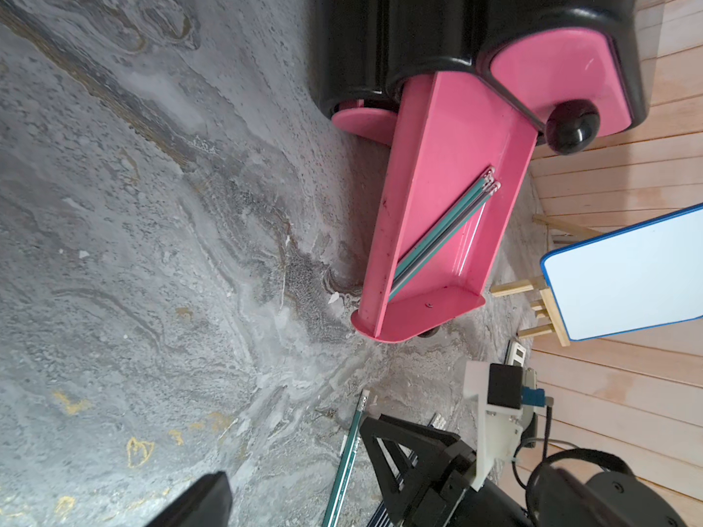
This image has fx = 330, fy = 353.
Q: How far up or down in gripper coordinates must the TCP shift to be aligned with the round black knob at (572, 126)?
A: Up by 3.3 inches
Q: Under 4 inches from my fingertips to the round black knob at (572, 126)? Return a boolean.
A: False
